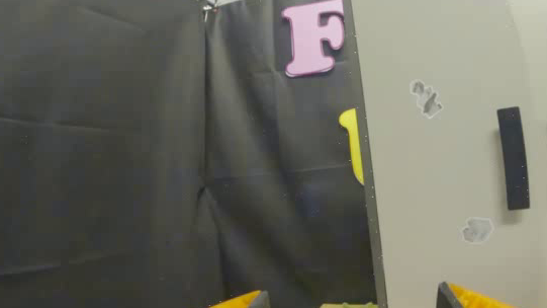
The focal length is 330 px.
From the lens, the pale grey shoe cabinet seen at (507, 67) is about 37.9 centimetres away.
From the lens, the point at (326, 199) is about 113.2 centimetres away.
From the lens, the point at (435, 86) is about 44.9 centimetres away.
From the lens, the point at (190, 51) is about 132.5 centimetres away.
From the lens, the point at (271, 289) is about 117.8 centimetres away.
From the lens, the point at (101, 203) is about 88.3 centimetres away.
